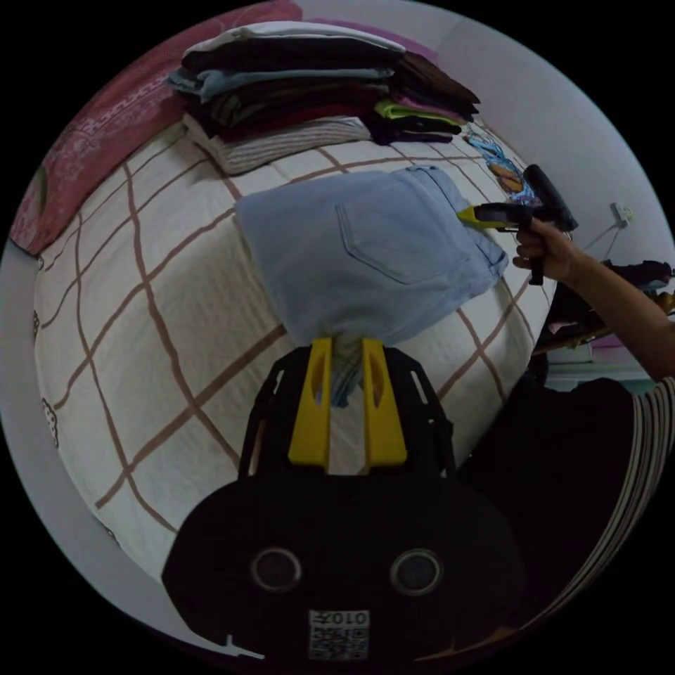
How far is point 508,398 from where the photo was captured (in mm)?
315

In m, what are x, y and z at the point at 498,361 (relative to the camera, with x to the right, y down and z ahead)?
(0.310, 0.032, 0.313)

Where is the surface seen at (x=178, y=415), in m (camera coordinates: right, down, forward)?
(-0.216, 0.095, 0.198)

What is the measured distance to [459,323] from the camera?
298 mm

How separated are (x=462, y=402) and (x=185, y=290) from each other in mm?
458

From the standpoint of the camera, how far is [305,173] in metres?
0.28

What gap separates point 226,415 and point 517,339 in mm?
564

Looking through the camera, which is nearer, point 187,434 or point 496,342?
point 187,434

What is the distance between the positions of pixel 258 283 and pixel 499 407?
47.9cm

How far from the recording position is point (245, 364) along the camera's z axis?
22.5 cm

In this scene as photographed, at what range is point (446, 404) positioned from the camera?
277mm

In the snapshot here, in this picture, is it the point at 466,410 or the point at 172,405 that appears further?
the point at 466,410

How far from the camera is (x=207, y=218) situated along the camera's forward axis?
0.777 ft

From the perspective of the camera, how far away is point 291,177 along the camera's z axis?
0.27 m

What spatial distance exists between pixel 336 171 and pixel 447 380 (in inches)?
16.82

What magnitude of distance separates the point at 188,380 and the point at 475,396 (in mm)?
444

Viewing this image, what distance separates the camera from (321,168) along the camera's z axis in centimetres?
28.7

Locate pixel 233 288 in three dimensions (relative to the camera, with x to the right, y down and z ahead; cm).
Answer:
(-14.2, -7.4, 23.3)

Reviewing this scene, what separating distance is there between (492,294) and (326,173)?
0.41 metres

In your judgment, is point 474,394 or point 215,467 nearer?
point 215,467

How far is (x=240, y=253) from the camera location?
0.786 ft
